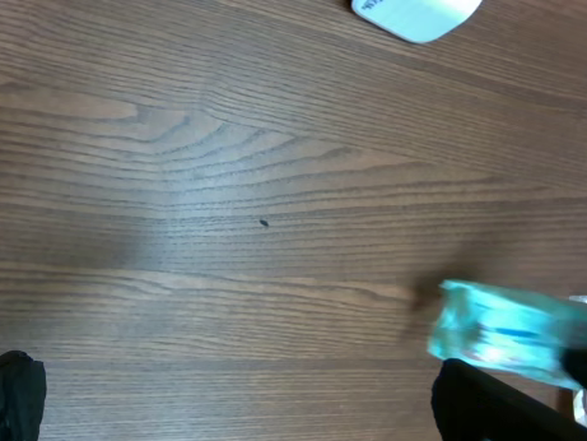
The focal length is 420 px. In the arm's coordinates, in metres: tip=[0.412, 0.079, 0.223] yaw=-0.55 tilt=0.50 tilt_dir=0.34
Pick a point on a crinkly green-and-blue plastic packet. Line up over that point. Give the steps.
Crinkly green-and-blue plastic packet: at (506, 329)
Going straight down, the gripper lands at: (133, 252)
Gap right in the image ≈ 0.296 m
Gap up in the image ≈ -0.064 m
Image right, in the arm's axes = (cos(yaw), sin(yaw)) = (cos(-0.55), sin(-0.55)) = (0.853, -0.523)
Image up, in the arm's axes = (-sin(yaw), cos(yaw)) = (0.523, 0.853)
Move = gap right · image right + gap up · image up = 0.296 · (0.853, -0.523) + (-0.064) · (0.523, 0.853) = (0.219, -0.209) m
New position = tip + move = (0.412, 0.079) + (0.219, -0.209) = (0.631, -0.130) m
Distance to move = √(0.219² + (-0.209)²) = 0.303 m
Lined up already (within 0.02 m)? 0.303 ≥ 0.02, so no
